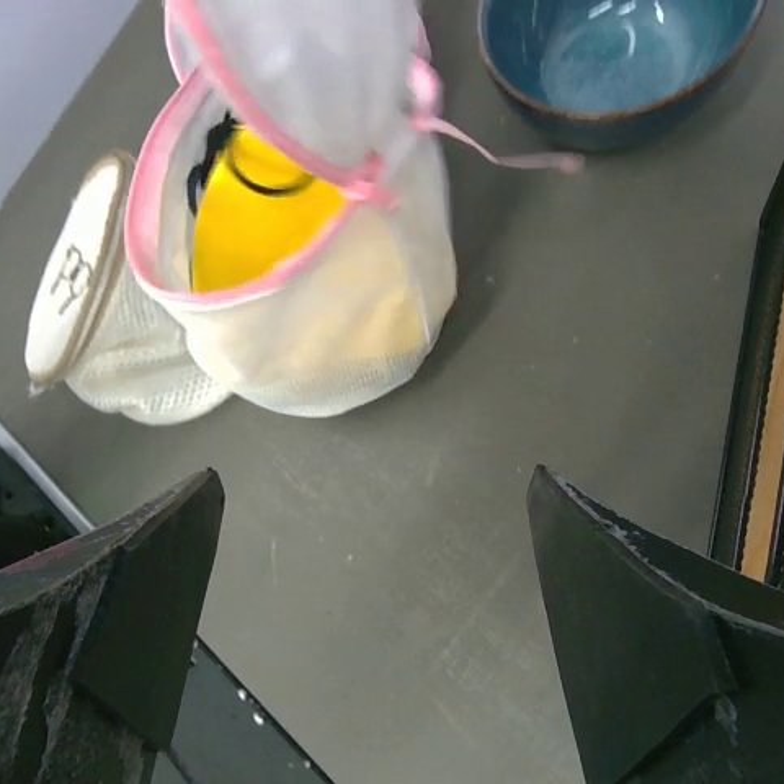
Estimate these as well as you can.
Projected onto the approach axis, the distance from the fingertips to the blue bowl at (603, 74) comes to 31.1cm.
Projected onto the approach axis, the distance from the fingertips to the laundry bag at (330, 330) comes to 13.5cm.
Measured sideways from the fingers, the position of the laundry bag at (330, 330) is 2.3cm left.
